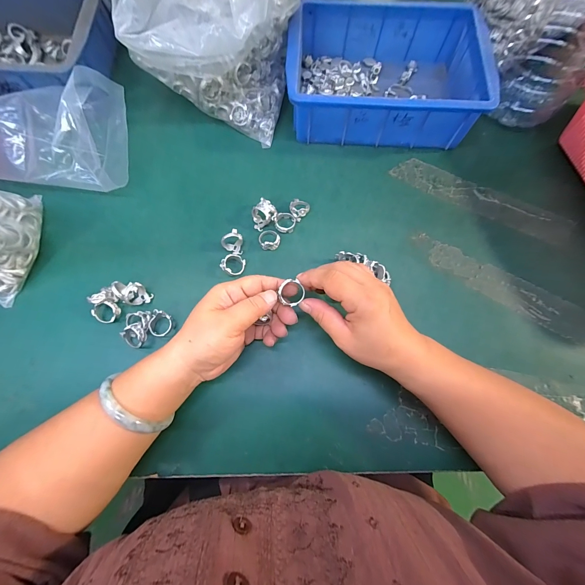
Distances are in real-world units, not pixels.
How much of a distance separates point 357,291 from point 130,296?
0.250 metres

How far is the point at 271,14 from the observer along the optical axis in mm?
321

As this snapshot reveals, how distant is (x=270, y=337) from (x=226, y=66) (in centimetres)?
32.2

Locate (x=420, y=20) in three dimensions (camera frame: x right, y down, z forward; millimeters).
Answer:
(171, -364, 374)

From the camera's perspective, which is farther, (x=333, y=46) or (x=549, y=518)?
(x=333, y=46)

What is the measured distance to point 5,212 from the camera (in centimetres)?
29.4

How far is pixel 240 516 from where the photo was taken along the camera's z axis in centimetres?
20.2

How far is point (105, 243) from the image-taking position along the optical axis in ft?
1.112

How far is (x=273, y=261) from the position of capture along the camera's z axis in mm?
334

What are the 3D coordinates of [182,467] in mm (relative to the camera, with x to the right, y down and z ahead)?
(-106, 169, 270)

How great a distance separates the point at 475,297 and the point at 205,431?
0.329m

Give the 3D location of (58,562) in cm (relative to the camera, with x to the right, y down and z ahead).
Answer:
(-17.2, 19.9, 20.6)

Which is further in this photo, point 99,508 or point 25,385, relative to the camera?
point 25,385

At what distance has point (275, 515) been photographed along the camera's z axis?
207 millimetres

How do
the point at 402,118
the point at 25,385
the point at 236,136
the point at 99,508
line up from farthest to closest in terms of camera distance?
the point at 236,136
the point at 402,118
the point at 25,385
the point at 99,508

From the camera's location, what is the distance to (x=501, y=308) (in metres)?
0.319

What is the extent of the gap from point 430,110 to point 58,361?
0.499 metres

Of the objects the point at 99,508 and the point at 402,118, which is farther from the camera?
the point at 402,118

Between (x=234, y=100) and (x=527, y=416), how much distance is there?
1.551 feet

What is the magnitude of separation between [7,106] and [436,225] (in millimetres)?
534

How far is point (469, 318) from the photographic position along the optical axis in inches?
12.47

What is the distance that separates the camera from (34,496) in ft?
0.664

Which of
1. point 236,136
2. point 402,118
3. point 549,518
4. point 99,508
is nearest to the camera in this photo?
point 549,518
